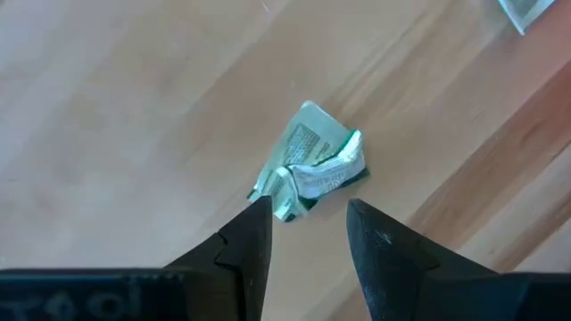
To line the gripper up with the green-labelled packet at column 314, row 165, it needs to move 4 mm right.
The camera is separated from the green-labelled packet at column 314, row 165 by 159 mm.
